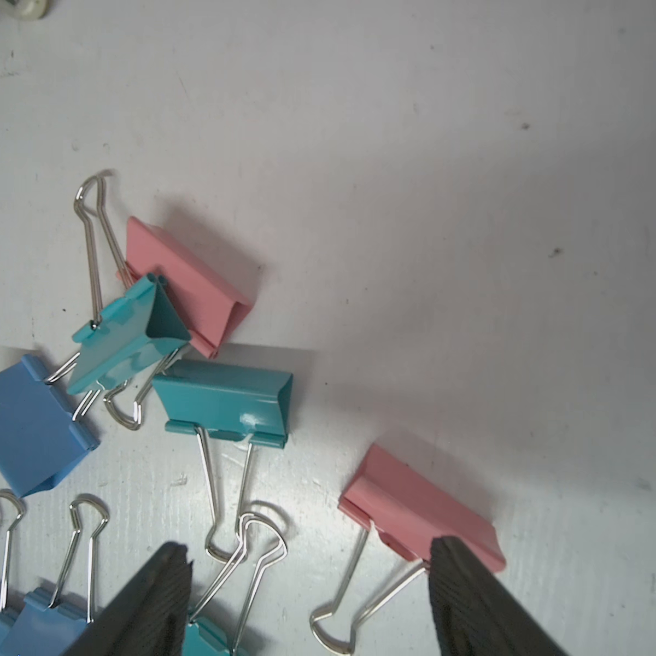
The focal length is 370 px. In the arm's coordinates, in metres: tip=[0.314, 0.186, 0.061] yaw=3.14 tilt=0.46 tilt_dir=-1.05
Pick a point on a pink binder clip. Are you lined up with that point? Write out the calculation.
Pink binder clip: pixel (422, 511)
Where the gripper would land: (321, 475)
Gap right in the image ~ 0.034 m
Gap up in the image ~ -0.003 m
Image right, in the arm's axes = (cos(yaw), sin(yaw)) = (cos(3.14), sin(3.14)) = (-1.000, 0.002)
Image up, in the arm's axes = (-sin(yaw), cos(yaw)) = (-0.002, -1.000)
Move = gap right * image right + gap up * image up = 0.034 * (-1.000, 0.002) + (-0.003) * (-0.002, -1.000) = (-0.034, 0.003) m
Target = tip + move = (0.314, 0.186) + (-0.034, 0.003) = (0.280, 0.189) m
Length of the move = sqrt((-0.034)**2 + 0.003**2) = 0.034 m
Lined up (within 0.02 m)? 0.034 >= 0.02, so no
